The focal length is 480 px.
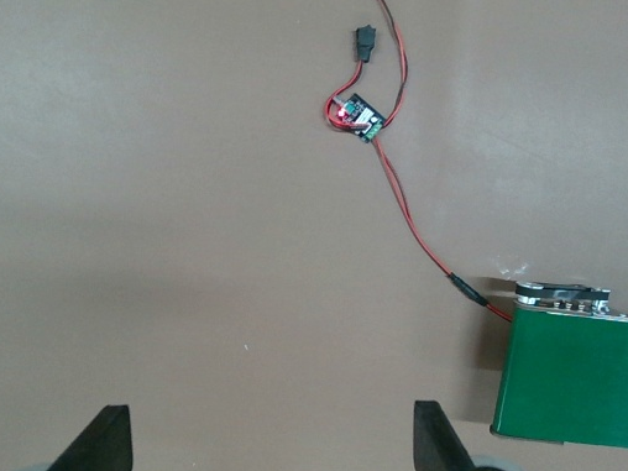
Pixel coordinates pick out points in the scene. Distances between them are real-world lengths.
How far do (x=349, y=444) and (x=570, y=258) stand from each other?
1.188ft

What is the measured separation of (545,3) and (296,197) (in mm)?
364

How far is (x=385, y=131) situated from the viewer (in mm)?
562

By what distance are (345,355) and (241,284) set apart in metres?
0.156

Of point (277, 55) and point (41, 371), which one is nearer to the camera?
point (277, 55)

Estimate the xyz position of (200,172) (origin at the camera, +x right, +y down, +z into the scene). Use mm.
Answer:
(-133, -74, 560)

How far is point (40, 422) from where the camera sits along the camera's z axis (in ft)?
1.948

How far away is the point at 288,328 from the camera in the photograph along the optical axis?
59.1 centimetres

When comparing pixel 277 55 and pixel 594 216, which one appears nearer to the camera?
pixel 277 55

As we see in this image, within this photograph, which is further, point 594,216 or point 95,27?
point 594,216

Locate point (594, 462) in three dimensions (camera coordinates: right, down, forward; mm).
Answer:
(367, 299, 632)

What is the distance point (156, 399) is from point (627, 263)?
24.04 inches

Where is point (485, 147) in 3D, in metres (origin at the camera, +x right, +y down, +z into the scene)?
(0.203, -0.104, 0.570)

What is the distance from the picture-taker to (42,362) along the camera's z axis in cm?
58.4

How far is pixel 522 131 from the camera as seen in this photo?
569mm

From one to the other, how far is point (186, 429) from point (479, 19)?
609 mm

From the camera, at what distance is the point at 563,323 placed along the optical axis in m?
0.533

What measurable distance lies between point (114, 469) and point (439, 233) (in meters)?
0.498

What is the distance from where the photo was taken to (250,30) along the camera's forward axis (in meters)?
0.540

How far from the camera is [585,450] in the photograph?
0.629 m

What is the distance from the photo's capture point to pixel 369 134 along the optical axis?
21.72 inches
